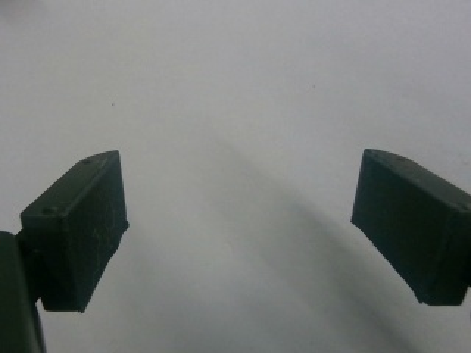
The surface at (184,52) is 0.0 cm above the table.
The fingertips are 3.1 cm off the table.
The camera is 13.5 cm above the table.
